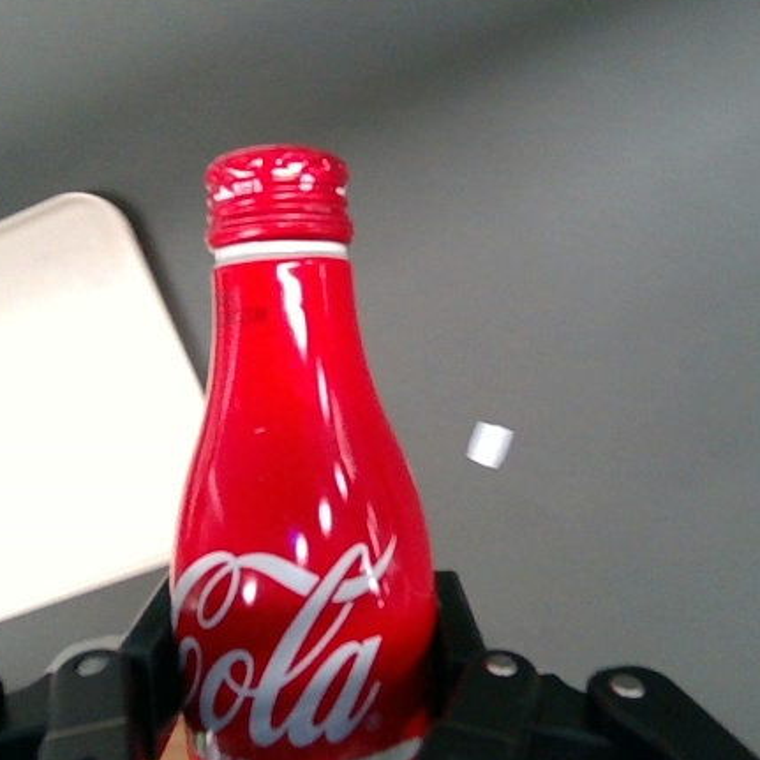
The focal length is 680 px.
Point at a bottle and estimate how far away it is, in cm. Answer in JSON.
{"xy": [302, 572], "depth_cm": 11.1}
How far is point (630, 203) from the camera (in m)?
0.438
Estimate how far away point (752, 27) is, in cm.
41.4
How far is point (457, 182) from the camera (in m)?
0.442
